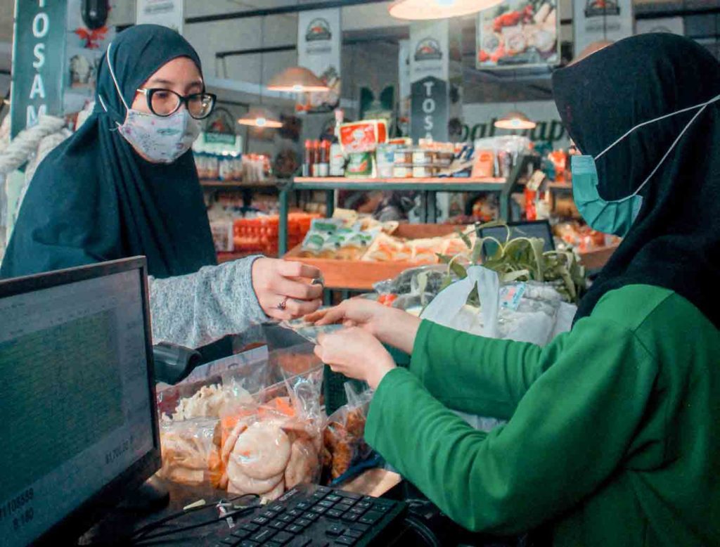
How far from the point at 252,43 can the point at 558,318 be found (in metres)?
12.5

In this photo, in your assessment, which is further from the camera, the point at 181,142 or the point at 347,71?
the point at 347,71

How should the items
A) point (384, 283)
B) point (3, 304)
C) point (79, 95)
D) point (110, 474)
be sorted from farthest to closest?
point (79, 95) > point (384, 283) > point (110, 474) > point (3, 304)

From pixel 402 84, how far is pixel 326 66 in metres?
2.31

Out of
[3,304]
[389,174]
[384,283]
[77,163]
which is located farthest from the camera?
[389,174]

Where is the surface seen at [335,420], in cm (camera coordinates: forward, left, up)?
(142, 5, -30)

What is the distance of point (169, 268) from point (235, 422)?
1.08m

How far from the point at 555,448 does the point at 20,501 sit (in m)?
0.77

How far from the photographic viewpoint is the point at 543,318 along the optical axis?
2.01 meters

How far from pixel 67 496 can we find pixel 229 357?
73 centimetres

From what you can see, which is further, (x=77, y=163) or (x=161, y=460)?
(x=77, y=163)

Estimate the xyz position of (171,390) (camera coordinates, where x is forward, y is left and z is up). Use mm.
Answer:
(1552, 422, -263)

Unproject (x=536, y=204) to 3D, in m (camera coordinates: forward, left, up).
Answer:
(5.13, -1.31, 0.51)

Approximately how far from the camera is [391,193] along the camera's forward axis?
27.6 ft

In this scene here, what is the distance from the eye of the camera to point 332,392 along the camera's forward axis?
203cm

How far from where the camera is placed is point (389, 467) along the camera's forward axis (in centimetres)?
155

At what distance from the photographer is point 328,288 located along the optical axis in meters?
4.10

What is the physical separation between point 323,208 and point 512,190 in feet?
27.8

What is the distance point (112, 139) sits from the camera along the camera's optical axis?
222 cm

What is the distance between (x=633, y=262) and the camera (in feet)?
4.09

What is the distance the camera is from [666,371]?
1107mm

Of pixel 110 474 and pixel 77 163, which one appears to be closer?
pixel 110 474

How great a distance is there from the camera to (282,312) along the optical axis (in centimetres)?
160
